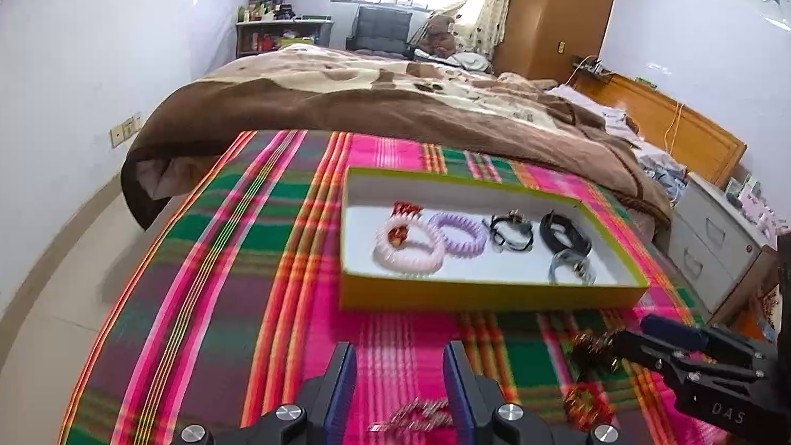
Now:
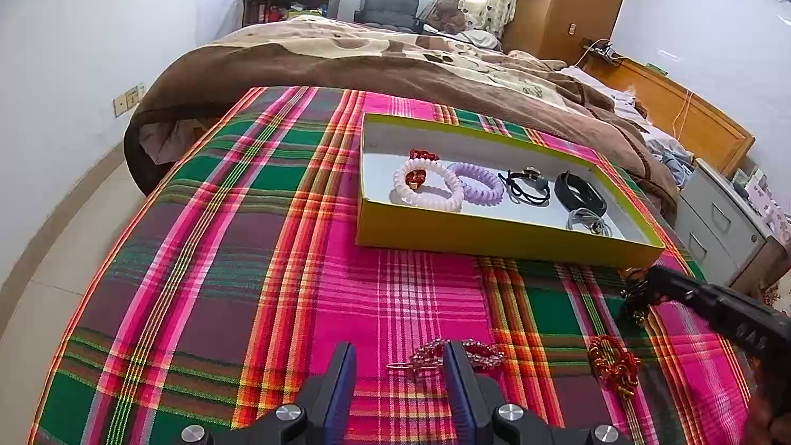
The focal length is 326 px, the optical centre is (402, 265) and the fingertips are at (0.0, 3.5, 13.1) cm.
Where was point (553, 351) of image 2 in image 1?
[529, 403]
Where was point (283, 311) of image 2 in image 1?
[273, 377]
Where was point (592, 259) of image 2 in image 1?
[574, 304]
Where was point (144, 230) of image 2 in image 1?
[142, 293]
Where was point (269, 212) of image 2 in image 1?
[258, 275]
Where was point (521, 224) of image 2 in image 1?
[500, 284]
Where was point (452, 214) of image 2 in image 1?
[432, 279]
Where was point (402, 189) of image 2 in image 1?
[384, 249]
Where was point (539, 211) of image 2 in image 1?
[521, 260]
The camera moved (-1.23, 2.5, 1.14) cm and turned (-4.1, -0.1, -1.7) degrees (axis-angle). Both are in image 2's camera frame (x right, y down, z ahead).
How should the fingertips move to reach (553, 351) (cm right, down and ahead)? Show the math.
In image 1: (529, 403)
Lens distortion: significant, but it mostly cancels in the depth
With the camera's turn undone = (529, 403) rotated by (4.1, 0.1, 1.7) degrees = (522, 380)
Disparity in x = 522 - 553 = -31 px
Pixels from centre = 522 - 402 = 120 px
Depth = (focal length * move right - pixels from centre * move ahead) / disparity = (326 * (-1.23) - 120 * 1.14) / (-31) = (-400.98 - 136.8) / (-31) = -537.78 / (-31) = 17.3 cm
Right of the camera ~ 8.9 cm
Down from the camera ~ 5.1 cm
From the fingertips = (right, down, depth) - fingertips = (8.9, 5.1, 17.3) - (0.0, 3.5, 13.1) = (8.9, 1.6, 4.2) cm
Between the fingers? no
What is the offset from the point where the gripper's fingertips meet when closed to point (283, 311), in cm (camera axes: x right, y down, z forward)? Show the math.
In image 1: (273, 377)
Lens distortion: too large to triangulate
Depth by eye ~ 15.8 cm
Right of the camera ~ -6.1 cm
Down from the camera ~ 2.3 cm
From the fingertips = (right, down, depth) - fingertips = (-6.1, 2.3, 15.8) - (0.0, 3.5, 13.1) = (-6.1, -1.2, 2.7) cm
Between the fingers? no
